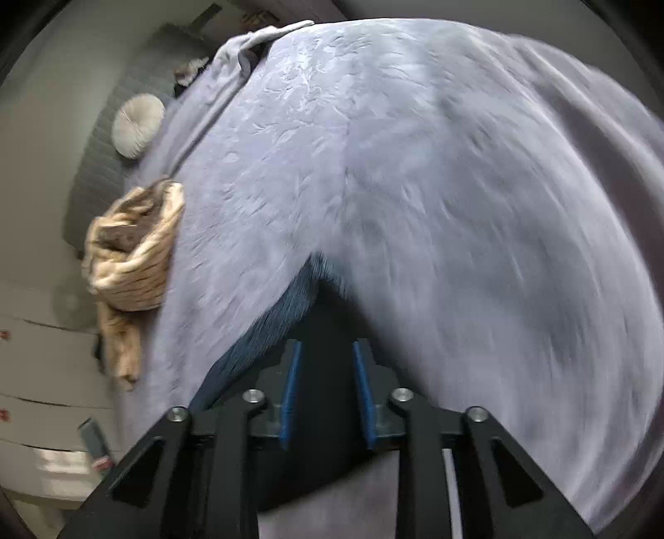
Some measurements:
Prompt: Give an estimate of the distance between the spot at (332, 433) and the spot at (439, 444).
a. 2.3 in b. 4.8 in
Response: b

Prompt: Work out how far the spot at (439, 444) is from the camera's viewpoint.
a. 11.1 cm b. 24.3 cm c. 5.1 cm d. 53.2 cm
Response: c

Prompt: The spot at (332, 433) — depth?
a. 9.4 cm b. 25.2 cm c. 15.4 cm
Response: c

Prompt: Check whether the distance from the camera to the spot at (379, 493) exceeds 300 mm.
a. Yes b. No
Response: b

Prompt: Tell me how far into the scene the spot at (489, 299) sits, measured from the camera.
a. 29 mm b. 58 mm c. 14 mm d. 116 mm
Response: d

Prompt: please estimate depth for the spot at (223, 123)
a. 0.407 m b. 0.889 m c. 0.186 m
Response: a

